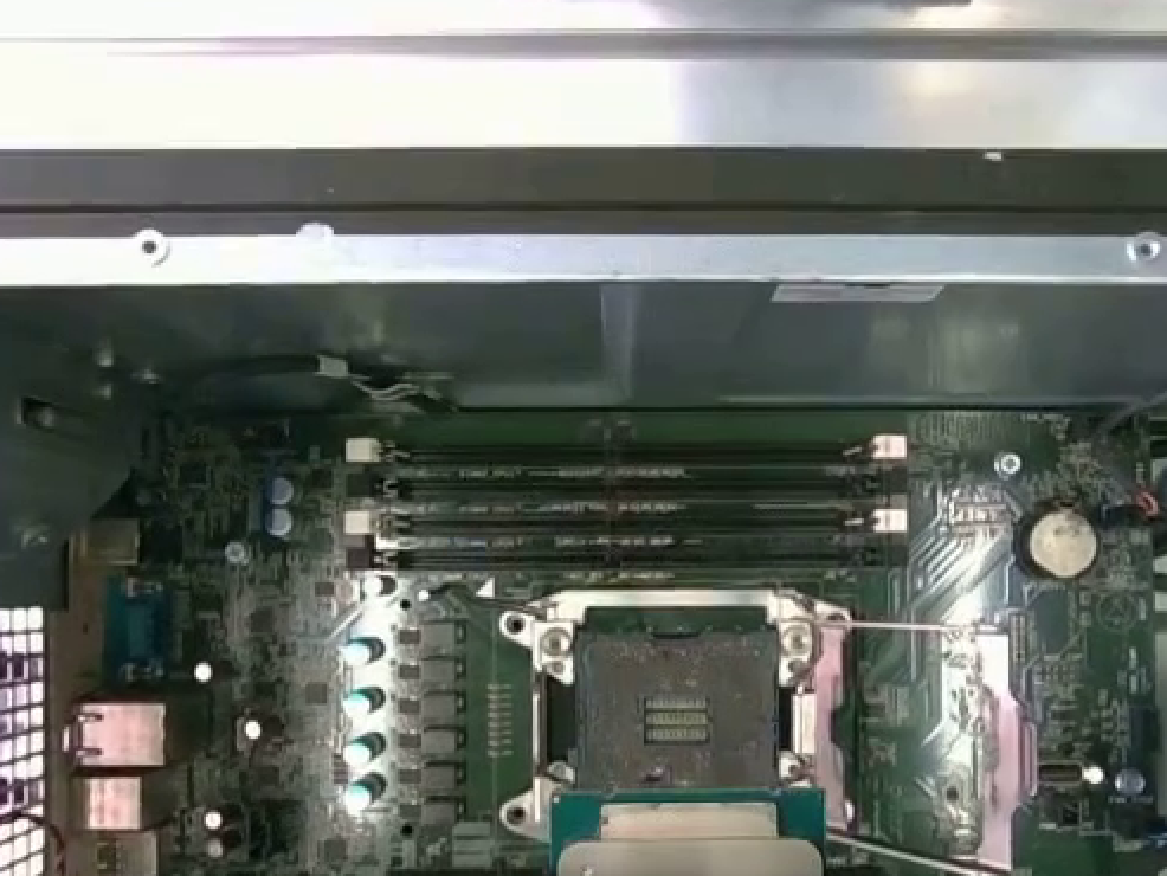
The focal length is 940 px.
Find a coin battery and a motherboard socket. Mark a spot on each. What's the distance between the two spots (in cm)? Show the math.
Coin battery: pixel (1054, 540), depth ≈ 27.4 cm
Motherboard socket: pixel (671, 713), depth ≈ 27.4 cm
Offset across the image ≈ 12.3 cm
Depth offset = 27.4 − 27.4 = 0.0 cm
Total distance = √(offset across the image² + depth offset²) = √(12.3² + 0.0²) = 12.3 cm
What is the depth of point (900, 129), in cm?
30.5
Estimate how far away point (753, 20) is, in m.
0.305
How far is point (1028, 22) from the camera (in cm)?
30.7
